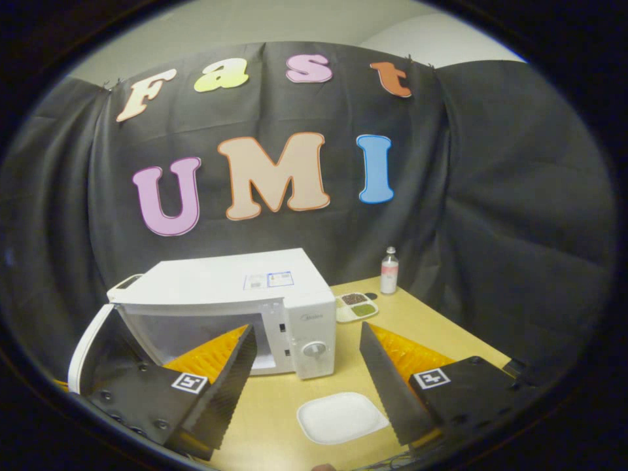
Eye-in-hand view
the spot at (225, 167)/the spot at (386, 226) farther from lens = spot at (386, 226)
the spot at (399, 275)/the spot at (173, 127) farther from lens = spot at (399, 275)
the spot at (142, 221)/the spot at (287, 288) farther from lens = spot at (142, 221)
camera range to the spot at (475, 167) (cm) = 69.9
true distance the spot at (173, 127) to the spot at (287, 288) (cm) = 76.3
